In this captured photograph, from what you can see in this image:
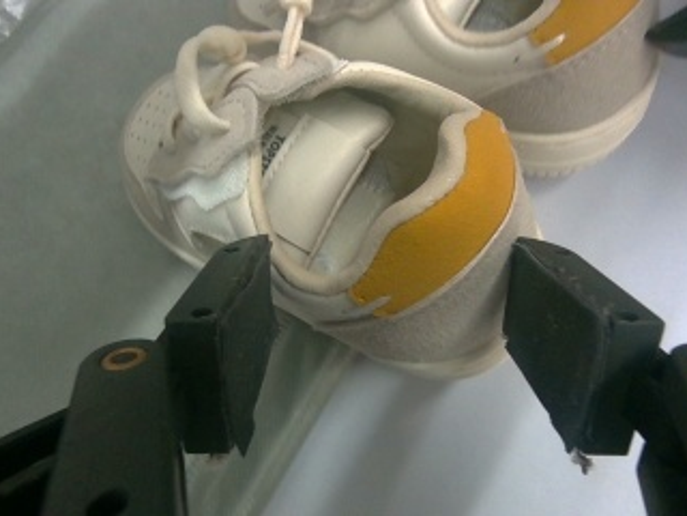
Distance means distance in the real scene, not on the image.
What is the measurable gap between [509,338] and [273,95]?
0.078 meters

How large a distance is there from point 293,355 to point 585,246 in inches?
4.16

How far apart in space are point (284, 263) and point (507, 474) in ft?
0.309

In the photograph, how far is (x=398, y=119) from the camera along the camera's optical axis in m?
0.105

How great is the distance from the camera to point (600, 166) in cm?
16.3

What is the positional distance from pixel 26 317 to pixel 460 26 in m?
0.193

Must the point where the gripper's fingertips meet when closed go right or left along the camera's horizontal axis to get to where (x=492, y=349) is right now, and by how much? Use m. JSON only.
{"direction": "right", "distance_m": 0.026}

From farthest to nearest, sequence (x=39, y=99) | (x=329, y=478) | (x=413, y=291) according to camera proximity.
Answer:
(x=39, y=99), (x=329, y=478), (x=413, y=291)

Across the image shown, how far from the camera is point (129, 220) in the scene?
0.196 meters

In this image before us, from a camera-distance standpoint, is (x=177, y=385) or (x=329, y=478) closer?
(x=177, y=385)

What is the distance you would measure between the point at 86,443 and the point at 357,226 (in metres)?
0.083

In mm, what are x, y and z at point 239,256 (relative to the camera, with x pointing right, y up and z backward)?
(-20, 0, -90)

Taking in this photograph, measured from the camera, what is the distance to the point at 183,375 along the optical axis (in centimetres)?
7.2

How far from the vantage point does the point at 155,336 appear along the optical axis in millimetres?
174

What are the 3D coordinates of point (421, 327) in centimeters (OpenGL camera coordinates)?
(1.9, -1.7, -11.1)

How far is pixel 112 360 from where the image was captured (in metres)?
0.068

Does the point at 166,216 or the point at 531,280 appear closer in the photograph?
the point at 531,280

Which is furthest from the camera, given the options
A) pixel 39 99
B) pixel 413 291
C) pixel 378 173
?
pixel 39 99

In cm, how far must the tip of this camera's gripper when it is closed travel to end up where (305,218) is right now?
2.7

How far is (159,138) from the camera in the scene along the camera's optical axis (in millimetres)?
124

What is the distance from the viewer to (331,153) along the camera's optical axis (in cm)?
12.0

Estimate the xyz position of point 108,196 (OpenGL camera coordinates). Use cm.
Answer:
(-10.2, 2.7, -20.2)

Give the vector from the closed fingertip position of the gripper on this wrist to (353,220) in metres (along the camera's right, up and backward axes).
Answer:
(-0.008, 0.018, -0.013)

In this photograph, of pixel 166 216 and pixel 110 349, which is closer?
pixel 110 349

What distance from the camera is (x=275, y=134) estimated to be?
12.6 centimetres

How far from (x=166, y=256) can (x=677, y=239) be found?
0.183 meters

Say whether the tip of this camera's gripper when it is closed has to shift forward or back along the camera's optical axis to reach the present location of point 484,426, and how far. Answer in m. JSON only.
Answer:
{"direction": "forward", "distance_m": 0.029}
